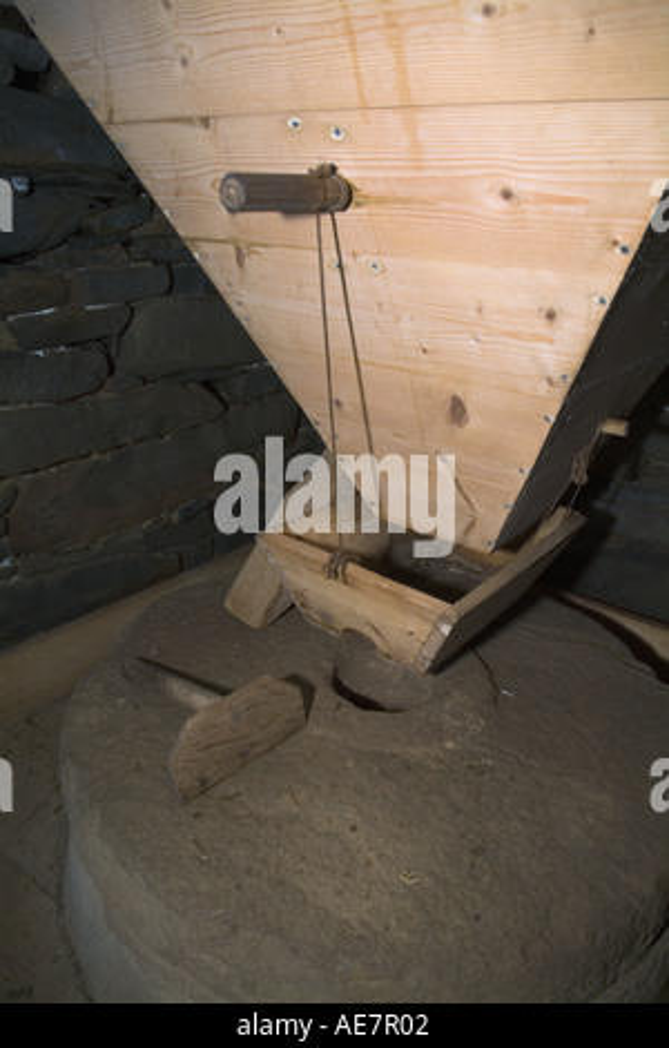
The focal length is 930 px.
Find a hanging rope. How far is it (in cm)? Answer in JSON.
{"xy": [340, 556], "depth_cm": 110.1}
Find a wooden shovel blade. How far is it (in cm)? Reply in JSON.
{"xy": [235, 734], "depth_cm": 104.7}
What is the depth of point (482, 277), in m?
0.882
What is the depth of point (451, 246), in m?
0.876
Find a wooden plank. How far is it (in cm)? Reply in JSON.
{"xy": [355, 598], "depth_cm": 110.7}
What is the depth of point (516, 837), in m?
1.009
